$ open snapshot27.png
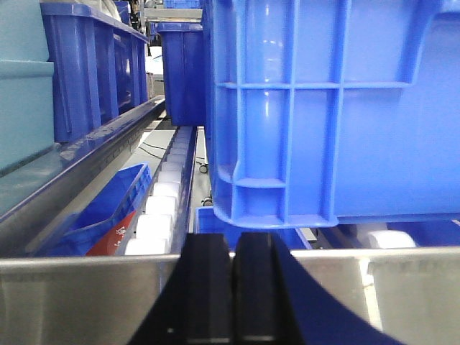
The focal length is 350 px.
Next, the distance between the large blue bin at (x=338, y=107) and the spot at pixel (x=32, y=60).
About 33.3 cm.
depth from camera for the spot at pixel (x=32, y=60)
About 38.2 cm.
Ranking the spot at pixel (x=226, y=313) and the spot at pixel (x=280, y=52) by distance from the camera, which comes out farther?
The spot at pixel (x=280, y=52).
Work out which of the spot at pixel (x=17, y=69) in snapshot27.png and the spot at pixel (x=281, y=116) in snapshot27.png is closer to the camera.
The spot at pixel (x=281, y=116) in snapshot27.png.
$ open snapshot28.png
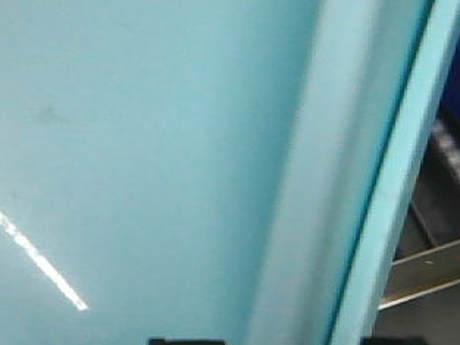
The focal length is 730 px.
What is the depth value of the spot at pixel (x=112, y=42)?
About 19.3 cm.
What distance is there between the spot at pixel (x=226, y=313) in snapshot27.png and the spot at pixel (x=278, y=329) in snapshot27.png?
About 1.1 cm.
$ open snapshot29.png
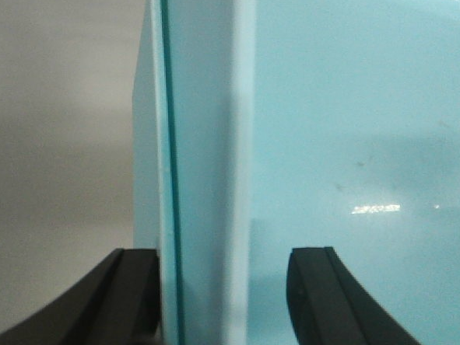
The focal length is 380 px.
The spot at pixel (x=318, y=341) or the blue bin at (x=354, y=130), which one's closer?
The spot at pixel (x=318, y=341).
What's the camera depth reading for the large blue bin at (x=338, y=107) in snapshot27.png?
About 20.7 cm.
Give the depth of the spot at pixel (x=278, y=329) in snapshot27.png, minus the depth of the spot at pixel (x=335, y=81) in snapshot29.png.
-11.7 cm.
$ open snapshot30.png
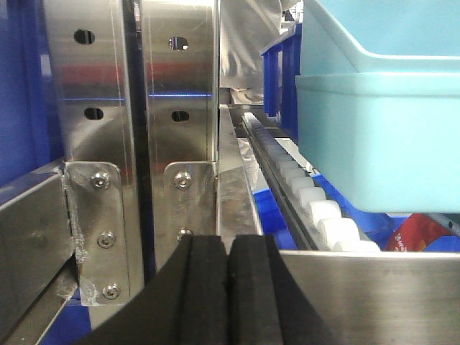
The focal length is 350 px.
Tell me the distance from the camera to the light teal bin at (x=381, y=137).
About 25.3 cm.
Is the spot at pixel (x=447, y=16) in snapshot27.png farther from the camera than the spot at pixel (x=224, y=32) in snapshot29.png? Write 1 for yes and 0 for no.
1
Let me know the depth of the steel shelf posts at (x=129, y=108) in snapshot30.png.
About 24.9 cm.
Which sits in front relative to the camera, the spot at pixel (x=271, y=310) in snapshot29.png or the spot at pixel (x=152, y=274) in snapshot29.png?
The spot at pixel (x=152, y=274) in snapshot29.png.
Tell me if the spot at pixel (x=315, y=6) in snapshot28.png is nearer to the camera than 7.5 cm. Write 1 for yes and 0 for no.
0
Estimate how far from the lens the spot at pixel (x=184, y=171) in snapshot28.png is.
About 19.6 cm.
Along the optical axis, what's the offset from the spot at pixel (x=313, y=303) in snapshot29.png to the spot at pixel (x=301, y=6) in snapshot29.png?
About 10.1 cm.
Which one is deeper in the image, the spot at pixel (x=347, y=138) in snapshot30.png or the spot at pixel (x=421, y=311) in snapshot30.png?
The spot at pixel (x=347, y=138) in snapshot30.png.
